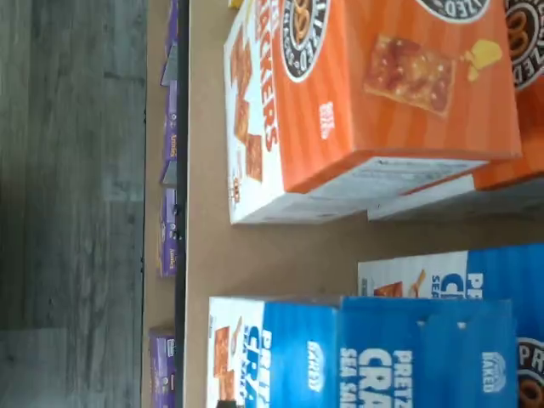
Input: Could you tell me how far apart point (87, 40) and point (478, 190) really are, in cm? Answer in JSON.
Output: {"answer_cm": 100.8}
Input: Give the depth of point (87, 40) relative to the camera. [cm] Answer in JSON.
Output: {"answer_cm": 108.4}
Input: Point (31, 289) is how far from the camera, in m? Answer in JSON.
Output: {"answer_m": 0.973}
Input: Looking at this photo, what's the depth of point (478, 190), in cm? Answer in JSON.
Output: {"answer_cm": 28.9}
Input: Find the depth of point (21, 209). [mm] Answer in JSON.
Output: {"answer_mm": 991}
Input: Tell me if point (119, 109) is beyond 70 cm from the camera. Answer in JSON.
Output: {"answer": true}
